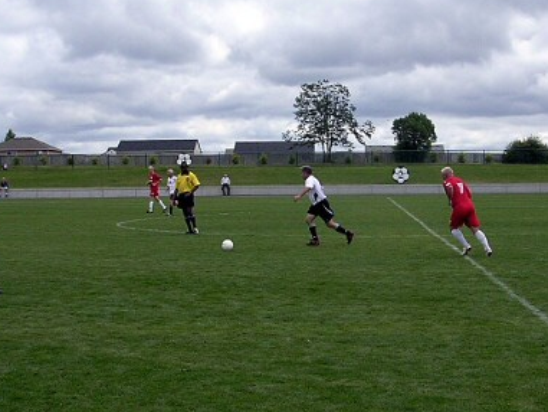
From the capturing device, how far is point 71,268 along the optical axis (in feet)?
50.5

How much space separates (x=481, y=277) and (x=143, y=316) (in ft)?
18.6

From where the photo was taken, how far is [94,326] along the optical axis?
9.89 metres

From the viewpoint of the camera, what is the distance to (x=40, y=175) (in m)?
74.7

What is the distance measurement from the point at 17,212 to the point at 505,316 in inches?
1213

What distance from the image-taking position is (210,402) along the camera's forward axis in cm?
670

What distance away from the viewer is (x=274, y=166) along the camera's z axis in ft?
250

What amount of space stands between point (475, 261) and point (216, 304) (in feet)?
19.9

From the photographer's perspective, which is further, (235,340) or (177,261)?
(177,261)

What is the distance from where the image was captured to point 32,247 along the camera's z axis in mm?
19924

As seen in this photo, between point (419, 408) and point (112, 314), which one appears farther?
point (112, 314)

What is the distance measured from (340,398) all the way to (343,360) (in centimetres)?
122

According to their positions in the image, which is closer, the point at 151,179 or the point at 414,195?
the point at 151,179

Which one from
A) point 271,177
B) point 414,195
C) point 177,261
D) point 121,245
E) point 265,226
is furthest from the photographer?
point 271,177

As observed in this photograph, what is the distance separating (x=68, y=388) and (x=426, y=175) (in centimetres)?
6333

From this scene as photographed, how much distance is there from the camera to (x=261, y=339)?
29.4 ft

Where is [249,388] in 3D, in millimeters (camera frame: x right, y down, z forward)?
(-206, 1566, 7083)

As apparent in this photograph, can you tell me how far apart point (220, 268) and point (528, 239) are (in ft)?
28.1

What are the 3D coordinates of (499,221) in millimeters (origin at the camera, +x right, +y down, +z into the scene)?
(7545, 515, 26622)

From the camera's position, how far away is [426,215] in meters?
30.0

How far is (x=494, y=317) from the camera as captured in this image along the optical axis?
31.9ft

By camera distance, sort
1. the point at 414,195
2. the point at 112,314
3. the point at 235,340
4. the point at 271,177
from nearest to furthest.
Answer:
the point at 235,340
the point at 112,314
the point at 414,195
the point at 271,177

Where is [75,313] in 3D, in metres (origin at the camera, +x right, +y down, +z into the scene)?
(-2.54, 1.38, 10.78)
